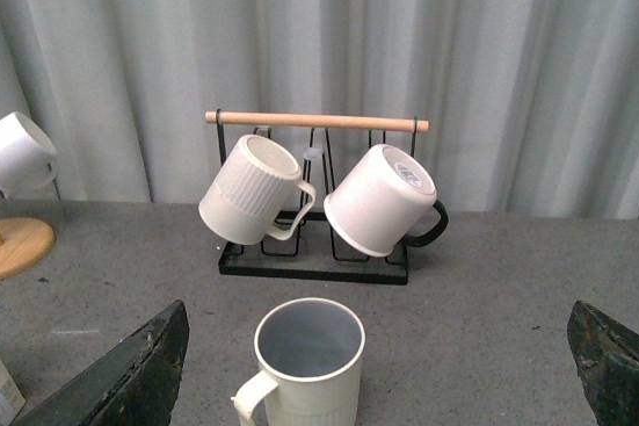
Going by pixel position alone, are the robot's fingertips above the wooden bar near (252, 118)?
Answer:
no
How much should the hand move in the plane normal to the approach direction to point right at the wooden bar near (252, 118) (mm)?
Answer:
99 millimeters to the left / 104 millimeters down
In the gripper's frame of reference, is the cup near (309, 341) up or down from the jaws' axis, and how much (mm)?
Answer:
235 millimeters down
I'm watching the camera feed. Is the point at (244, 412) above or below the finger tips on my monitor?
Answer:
below
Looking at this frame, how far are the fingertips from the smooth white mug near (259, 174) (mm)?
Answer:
374 millimeters
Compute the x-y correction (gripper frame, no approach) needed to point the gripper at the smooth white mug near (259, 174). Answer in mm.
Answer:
81 millimeters to the left / 132 millimeters down
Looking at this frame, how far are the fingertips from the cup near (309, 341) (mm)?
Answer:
321 millimeters
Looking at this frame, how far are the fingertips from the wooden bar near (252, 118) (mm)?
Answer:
449 millimeters
